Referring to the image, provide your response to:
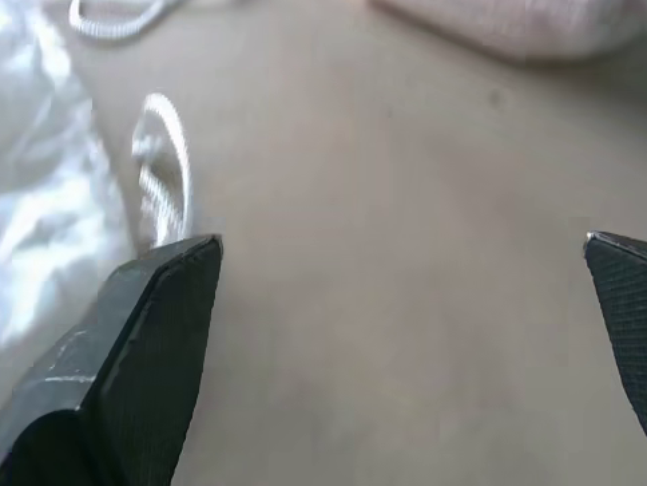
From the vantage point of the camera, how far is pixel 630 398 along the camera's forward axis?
0.09m

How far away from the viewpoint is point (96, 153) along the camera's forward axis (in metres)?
0.15

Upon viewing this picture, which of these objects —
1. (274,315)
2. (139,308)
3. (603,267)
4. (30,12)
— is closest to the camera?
(139,308)

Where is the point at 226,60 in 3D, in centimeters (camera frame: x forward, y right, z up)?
(19.4, -3.6, 6.7)

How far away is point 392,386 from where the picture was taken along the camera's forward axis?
4.87 inches

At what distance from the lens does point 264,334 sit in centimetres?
12.7

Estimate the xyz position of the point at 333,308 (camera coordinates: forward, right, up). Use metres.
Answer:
(0.135, 0.003, -0.017)

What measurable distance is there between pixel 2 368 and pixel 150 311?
0.05 meters

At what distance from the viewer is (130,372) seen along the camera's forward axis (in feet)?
0.21

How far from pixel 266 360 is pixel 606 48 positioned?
0.737 feet

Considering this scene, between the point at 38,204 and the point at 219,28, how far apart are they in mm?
108

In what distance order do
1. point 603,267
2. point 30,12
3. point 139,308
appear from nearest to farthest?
point 139,308
point 603,267
point 30,12

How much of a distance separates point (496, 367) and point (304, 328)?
49 millimetres

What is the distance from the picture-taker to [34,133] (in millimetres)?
151

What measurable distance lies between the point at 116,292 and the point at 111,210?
73 millimetres

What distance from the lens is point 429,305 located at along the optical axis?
0.459ft

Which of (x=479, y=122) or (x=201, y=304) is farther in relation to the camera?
(x=479, y=122)

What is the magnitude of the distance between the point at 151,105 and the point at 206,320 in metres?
0.10

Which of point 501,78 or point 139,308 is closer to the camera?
point 139,308

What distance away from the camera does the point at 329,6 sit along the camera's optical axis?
22.9cm

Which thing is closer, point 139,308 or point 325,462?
point 139,308

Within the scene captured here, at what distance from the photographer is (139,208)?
0.14m

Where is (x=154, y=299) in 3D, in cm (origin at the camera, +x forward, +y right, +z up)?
(7.1, -2.2, -0.7)
